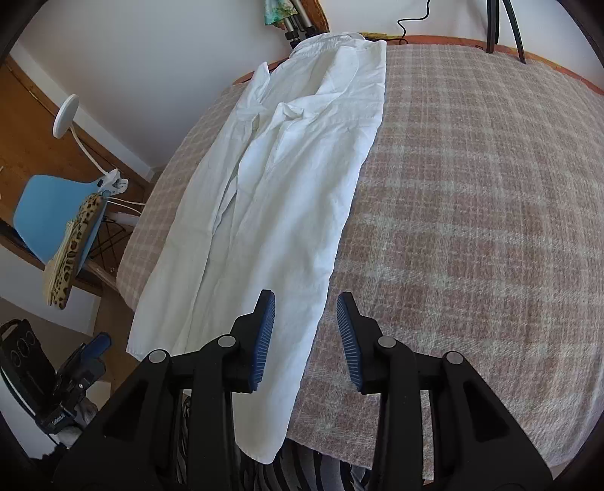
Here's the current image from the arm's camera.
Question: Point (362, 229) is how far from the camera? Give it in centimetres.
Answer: 17.2

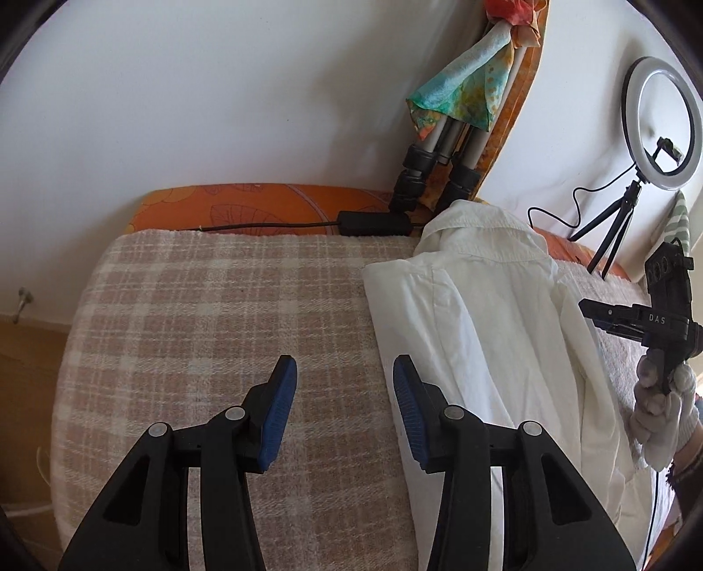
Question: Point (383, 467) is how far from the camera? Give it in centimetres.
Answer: 10.8

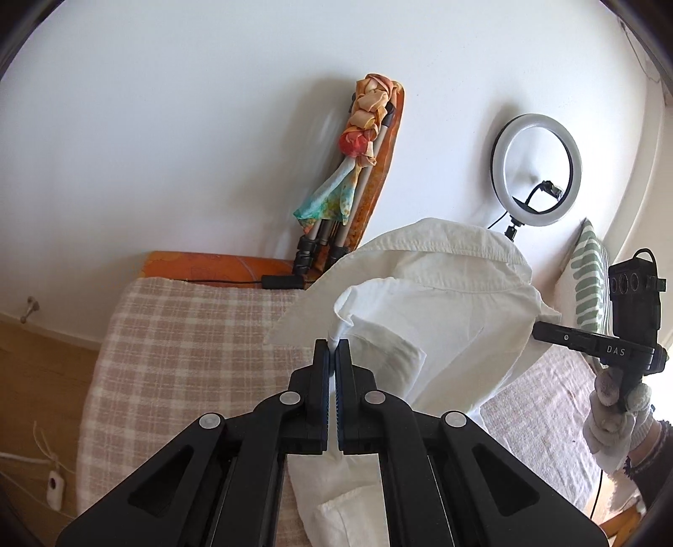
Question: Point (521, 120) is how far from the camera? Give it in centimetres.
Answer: 31.2

